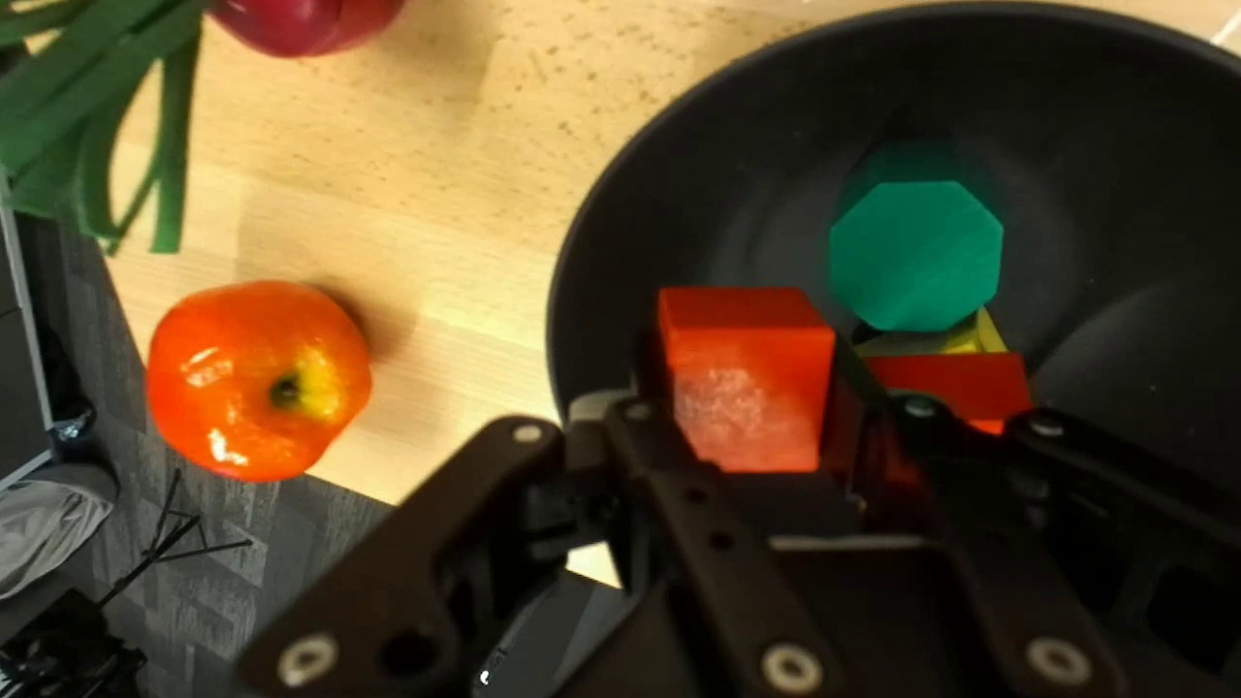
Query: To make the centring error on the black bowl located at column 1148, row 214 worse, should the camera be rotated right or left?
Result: left
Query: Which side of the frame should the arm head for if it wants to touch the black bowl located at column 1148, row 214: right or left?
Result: right
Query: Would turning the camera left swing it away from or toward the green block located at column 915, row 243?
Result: away from
